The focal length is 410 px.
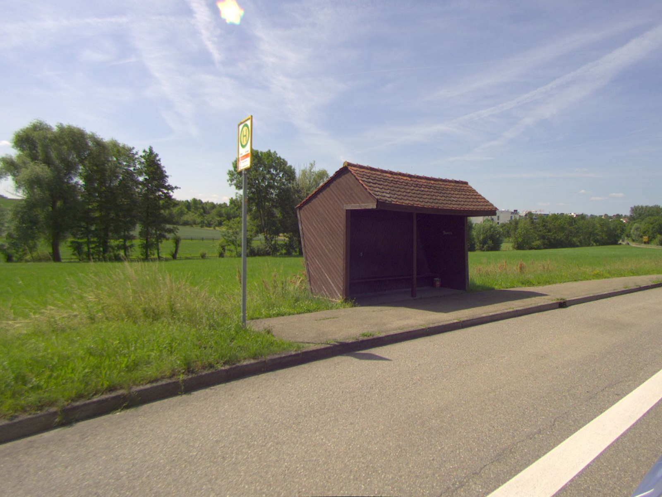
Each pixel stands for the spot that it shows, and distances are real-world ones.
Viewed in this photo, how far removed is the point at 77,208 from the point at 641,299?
6607 cm

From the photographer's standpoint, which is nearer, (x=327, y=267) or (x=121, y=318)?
(x=121, y=318)

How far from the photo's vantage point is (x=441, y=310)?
27.1 ft

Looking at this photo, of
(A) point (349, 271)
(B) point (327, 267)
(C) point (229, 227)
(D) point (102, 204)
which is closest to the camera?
(A) point (349, 271)

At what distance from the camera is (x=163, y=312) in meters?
6.37

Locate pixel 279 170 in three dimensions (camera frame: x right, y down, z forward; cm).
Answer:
(-942, -1409, 7710)

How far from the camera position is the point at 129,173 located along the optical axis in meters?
64.2

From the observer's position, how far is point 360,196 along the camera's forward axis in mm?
8812

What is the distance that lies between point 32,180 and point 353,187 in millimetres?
59940

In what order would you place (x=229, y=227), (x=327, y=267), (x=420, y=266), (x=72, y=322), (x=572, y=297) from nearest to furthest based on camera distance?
(x=72, y=322) < (x=327, y=267) < (x=572, y=297) < (x=420, y=266) < (x=229, y=227)

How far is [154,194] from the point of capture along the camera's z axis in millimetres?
70447

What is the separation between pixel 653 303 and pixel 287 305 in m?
9.50

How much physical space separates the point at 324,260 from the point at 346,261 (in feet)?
2.86

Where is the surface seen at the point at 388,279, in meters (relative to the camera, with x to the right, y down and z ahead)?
(1.69, 0.85, 11.83)

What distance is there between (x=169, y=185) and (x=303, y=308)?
66.2 meters

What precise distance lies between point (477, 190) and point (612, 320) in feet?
16.3

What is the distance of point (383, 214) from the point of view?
12261mm

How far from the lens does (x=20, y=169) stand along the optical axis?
181 ft

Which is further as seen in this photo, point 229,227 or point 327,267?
point 229,227

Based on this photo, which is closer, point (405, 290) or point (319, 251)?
point (319, 251)

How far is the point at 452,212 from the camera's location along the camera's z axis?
9.98 m

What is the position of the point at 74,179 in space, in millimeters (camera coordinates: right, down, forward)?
(-37163, -9651, 61604)

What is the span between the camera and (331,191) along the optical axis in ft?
31.8
